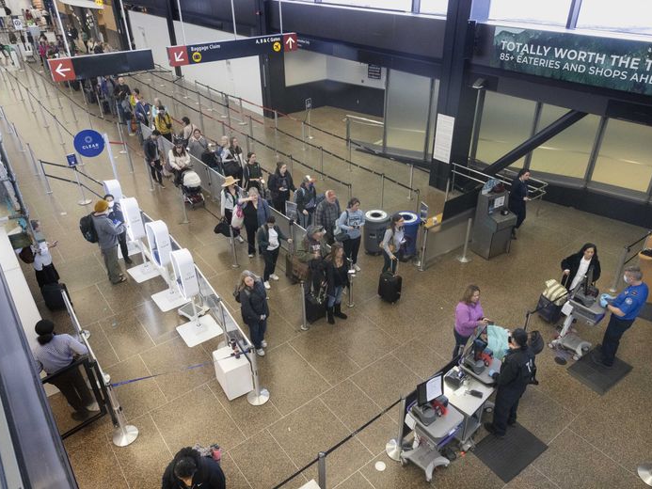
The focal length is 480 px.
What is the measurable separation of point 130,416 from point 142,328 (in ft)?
5.80

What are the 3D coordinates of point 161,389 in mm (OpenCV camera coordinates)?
(-2322, 2050, 6774)

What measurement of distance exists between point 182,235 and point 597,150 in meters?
9.89

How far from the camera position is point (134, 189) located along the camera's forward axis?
41.8ft

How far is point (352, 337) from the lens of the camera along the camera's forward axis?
777 centimetres

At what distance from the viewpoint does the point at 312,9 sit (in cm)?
1411

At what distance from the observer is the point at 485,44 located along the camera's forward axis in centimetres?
1045

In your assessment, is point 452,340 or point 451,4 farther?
point 451,4

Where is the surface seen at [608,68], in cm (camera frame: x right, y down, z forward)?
(503, -314, 850)

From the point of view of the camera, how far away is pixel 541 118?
472 inches

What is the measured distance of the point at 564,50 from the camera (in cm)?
902

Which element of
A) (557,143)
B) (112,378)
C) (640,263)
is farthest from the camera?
(557,143)

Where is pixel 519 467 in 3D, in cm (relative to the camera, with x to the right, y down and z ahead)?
(232, 268, 572)

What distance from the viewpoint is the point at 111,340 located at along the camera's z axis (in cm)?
764

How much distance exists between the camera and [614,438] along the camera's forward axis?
239 inches

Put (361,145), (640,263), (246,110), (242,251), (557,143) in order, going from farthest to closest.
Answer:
(246,110)
(361,145)
(557,143)
(242,251)
(640,263)

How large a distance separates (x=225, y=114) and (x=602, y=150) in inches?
538

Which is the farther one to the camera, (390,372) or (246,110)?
(246,110)

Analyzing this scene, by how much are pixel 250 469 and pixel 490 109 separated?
35.3 ft

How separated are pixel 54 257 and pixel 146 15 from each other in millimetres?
19556

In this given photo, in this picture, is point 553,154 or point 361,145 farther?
point 361,145

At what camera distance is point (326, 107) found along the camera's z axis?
19938 mm

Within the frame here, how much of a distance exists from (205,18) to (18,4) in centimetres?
3010
